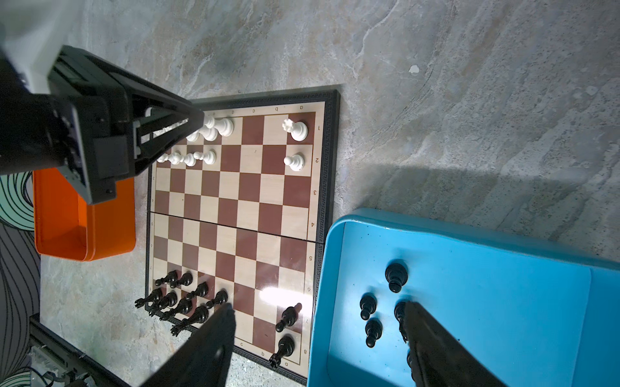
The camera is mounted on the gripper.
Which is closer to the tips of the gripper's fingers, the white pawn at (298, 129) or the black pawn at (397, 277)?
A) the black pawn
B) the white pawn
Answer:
A
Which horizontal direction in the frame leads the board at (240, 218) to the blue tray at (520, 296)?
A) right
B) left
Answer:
A
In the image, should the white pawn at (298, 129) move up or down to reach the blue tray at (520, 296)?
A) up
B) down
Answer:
B
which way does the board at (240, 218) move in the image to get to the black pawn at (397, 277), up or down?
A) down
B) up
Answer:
A
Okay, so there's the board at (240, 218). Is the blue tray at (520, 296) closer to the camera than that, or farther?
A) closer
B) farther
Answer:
A
